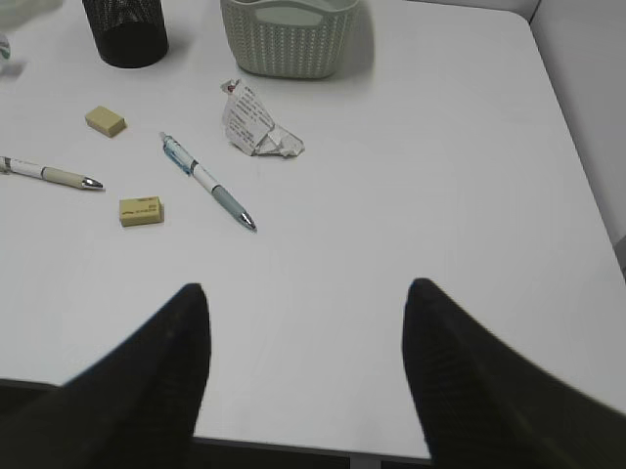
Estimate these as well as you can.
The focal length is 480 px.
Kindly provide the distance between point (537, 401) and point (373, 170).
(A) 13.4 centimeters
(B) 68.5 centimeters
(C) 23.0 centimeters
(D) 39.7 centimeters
(D)

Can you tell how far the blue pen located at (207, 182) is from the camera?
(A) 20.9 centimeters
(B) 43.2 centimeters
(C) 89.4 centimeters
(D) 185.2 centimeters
(B)

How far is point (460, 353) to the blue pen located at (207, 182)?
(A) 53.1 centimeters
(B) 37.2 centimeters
(B)

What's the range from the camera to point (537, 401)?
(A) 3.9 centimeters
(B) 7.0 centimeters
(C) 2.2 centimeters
(B)

